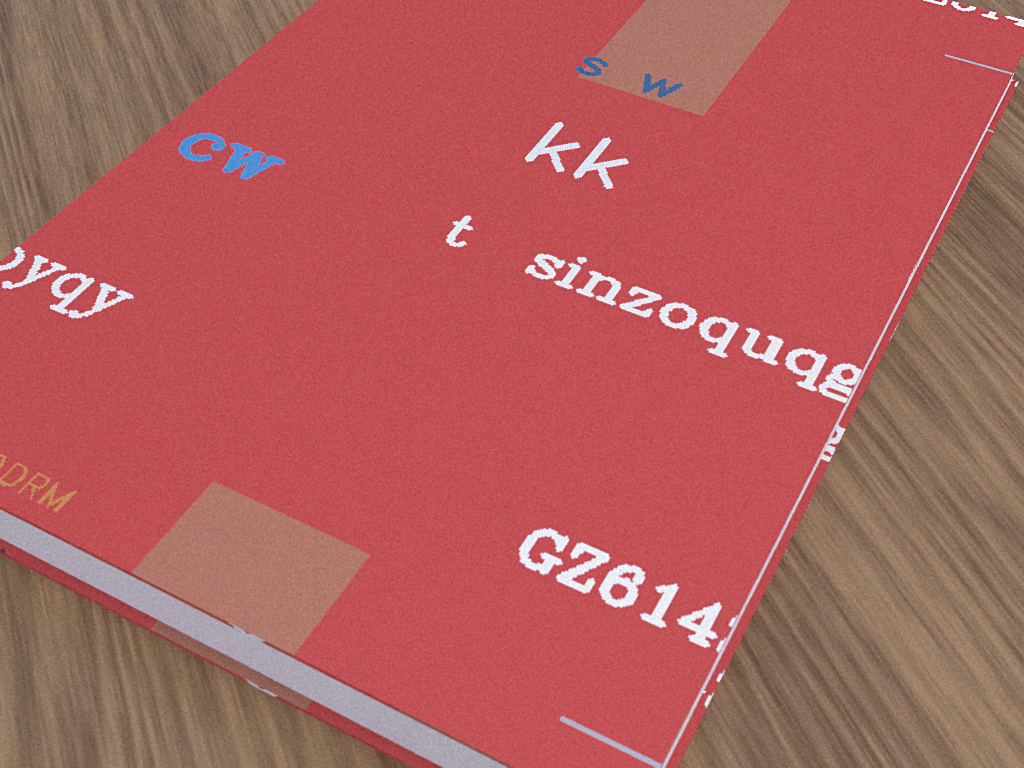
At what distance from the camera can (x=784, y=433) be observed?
22.3cm

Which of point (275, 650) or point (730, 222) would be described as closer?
point (275, 650)

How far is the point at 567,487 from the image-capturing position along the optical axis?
0.21 meters

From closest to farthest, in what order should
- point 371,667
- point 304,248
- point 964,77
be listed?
point 371,667
point 304,248
point 964,77

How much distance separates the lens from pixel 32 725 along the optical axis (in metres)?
0.20

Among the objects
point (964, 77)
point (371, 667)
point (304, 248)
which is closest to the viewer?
point (371, 667)

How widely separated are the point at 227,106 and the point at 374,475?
0.355 ft

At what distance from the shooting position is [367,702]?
0.643 feet

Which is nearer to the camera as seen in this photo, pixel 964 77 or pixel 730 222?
pixel 730 222

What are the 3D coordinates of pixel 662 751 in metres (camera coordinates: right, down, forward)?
(0.021, 0.050, 0.183)

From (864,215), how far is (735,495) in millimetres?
77

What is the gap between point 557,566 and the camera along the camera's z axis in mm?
204

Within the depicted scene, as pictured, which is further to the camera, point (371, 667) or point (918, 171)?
point (918, 171)

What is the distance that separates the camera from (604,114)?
0.28 metres

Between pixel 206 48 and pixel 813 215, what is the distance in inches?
6.25

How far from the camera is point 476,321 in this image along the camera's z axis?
24.1 centimetres

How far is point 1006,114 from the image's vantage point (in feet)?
1.03

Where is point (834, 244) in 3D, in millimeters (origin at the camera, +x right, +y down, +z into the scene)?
(62, -27, 256)

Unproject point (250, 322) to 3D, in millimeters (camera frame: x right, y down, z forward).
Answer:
(-47, -11, 240)

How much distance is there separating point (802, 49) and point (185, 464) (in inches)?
6.70

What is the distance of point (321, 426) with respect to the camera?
22.3 cm

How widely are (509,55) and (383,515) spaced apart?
13.1 centimetres

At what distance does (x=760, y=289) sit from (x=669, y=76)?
7.0 cm
